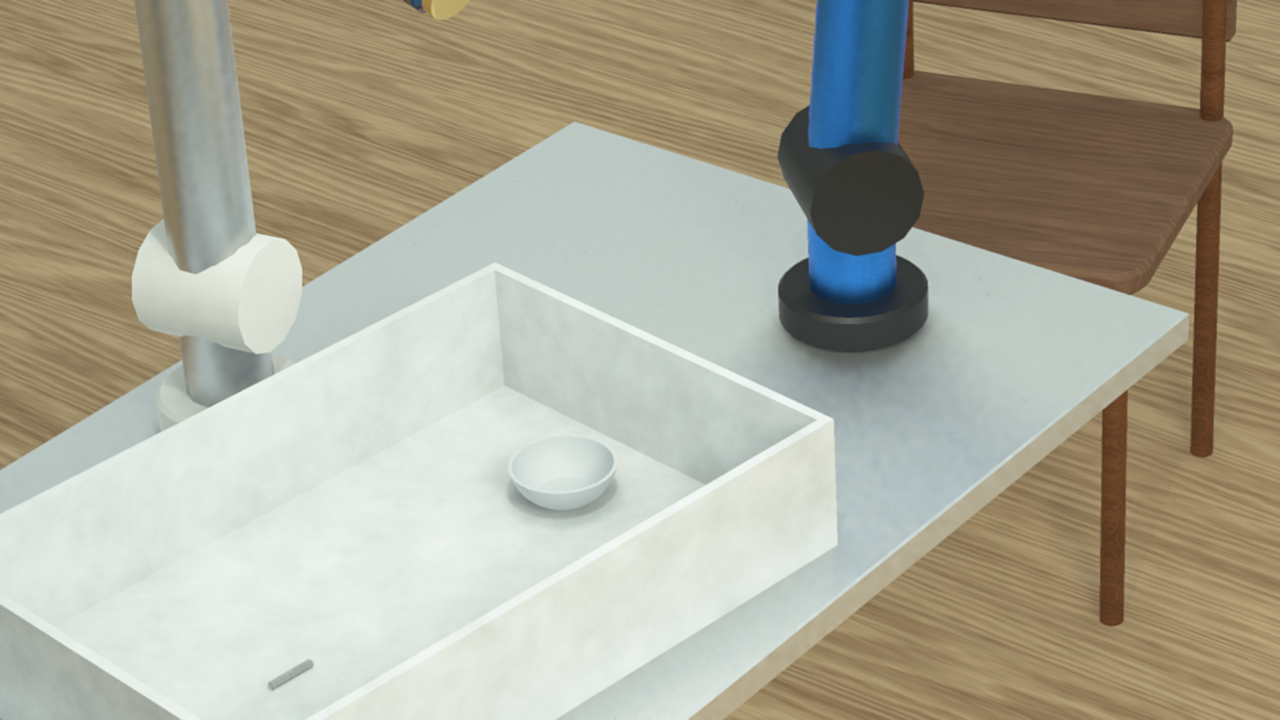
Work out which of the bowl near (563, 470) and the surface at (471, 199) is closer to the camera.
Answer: The bowl near (563, 470)
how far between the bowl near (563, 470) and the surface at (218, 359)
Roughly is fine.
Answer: About 0.3 meters
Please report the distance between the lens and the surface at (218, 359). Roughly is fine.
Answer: About 3.0 meters
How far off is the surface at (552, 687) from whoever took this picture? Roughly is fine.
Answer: About 2.7 meters
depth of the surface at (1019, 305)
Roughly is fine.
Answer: About 3.2 meters
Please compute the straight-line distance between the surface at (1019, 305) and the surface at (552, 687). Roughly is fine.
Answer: About 0.7 meters
